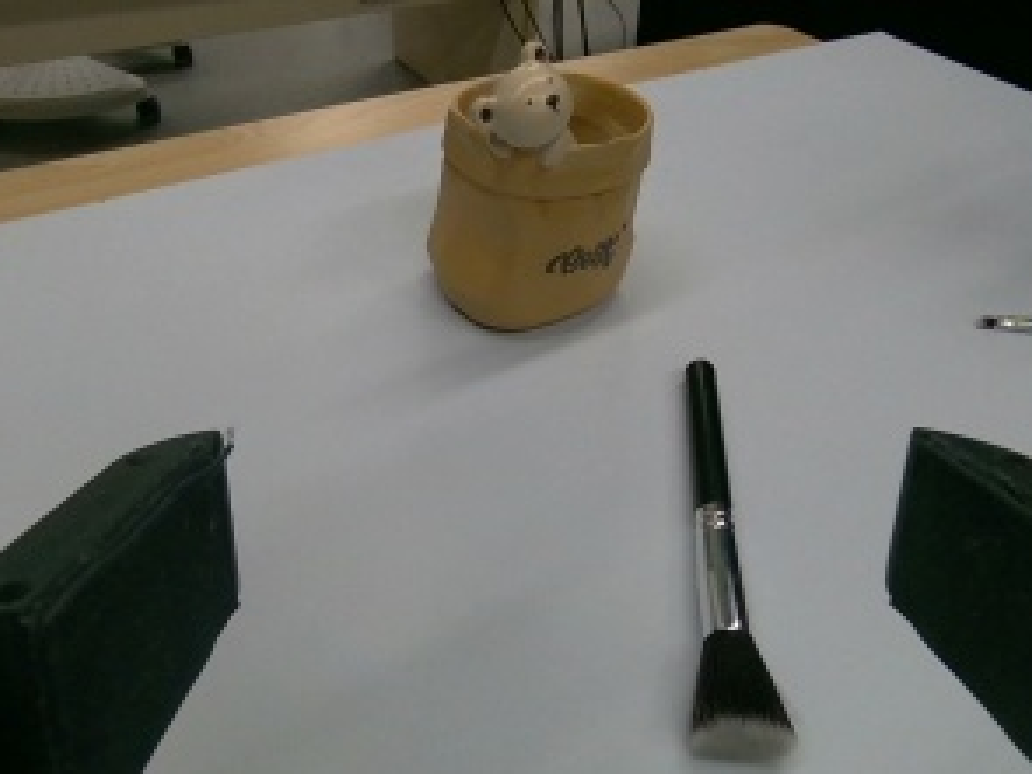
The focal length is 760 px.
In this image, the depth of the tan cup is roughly 265 millimetres.
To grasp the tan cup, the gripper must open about 75 millimetres.
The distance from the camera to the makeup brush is 225 millimetres.
